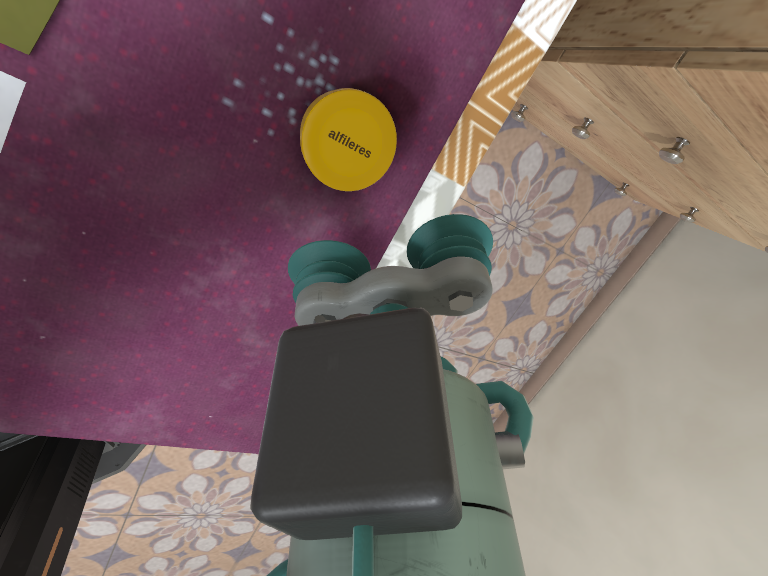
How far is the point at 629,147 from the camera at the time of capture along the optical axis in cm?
74.9

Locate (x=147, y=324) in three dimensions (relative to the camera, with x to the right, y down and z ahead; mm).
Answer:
(-157, 24, 261)

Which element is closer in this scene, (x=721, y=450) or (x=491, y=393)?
(x=491, y=393)

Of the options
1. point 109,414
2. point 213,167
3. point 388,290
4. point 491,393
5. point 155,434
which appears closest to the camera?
point 491,393

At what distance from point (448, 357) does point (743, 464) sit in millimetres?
874

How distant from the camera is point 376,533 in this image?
6.8cm

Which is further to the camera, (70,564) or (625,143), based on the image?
(70,564)

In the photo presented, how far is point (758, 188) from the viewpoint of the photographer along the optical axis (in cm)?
58.8

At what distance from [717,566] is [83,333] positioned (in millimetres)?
1536

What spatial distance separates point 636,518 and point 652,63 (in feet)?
4.492

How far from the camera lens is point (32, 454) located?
2.594ft

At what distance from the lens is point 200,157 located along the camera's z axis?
8.70 inches

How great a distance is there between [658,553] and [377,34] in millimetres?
1568

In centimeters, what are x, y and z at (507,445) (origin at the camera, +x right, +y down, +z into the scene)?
(3.0, 3.9, 9.7)

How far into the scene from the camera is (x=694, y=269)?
1.309 metres

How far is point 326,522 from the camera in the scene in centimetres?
6.1

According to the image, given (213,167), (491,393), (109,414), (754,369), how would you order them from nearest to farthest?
(491,393)
(213,167)
(109,414)
(754,369)

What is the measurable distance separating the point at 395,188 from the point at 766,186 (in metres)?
0.622

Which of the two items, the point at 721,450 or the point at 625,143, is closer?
the point at 625,143

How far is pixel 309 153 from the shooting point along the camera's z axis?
213mm

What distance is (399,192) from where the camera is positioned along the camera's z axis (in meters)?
0.267

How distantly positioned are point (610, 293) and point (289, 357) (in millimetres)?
1694

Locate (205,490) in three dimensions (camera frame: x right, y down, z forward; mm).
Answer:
(-663, 752, 1463)
